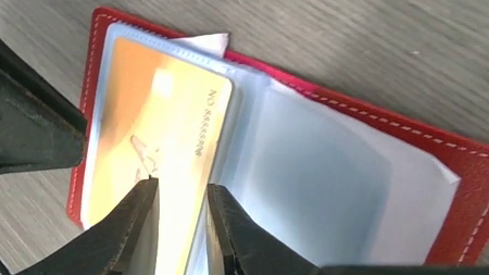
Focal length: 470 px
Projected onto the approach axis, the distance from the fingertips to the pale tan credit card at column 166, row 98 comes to 3.8 cm.
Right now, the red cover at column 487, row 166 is 8.7 cm from the gripper tips.
